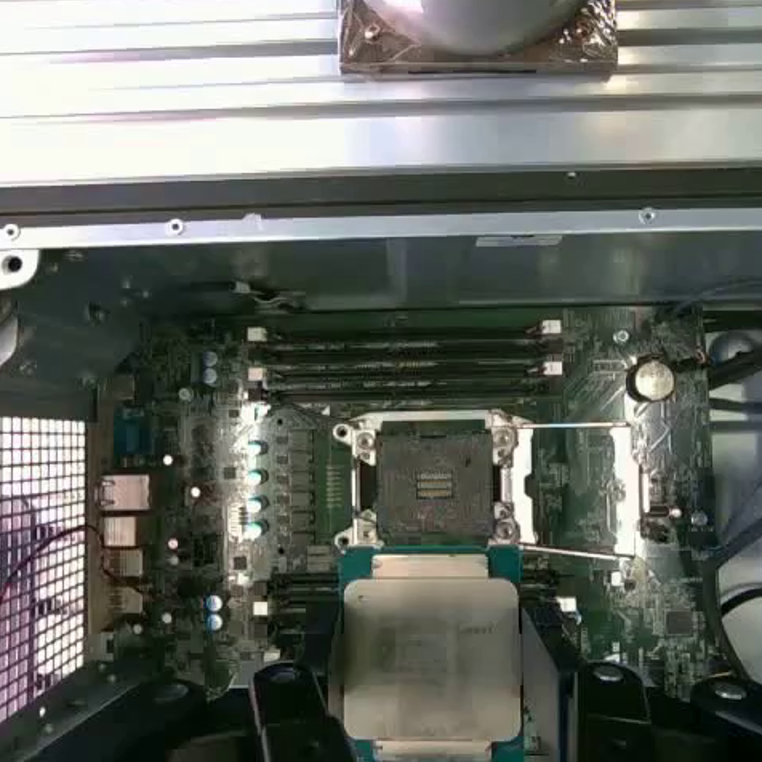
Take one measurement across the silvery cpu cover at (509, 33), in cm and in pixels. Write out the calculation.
True size ≈ 15.5 cm
Endpoints: (341, 33), (615, 33)
Size in pixels = 615 - 341 = 274 px
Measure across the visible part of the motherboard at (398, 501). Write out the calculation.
True size ≈ 30.0 cm
Endpoints: (103, 501), (709, 501)
Size in pixels = 709 - 103 = 606 px
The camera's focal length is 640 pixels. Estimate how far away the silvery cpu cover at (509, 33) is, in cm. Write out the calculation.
Depth = focal length * true size / size in pixels = 640 * 15.5 / 274 = 36.2 cm
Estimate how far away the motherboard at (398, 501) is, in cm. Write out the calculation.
Depth = focal length * true size / size in pixels = 640 * 30.0 / 606 = 31.7 cm
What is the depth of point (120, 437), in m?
0.321
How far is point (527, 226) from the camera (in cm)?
18.5
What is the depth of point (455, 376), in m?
0.329
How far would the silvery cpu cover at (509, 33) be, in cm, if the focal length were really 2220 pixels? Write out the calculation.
Depth = focal length * true size / size in pixels = 2220 * 15.5 / 274 = 125.6 cm
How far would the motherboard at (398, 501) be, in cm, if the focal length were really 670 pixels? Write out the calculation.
Depth = focal length * true size / size in pixels = 670 * 30.0 / 606 = 33.2 cm
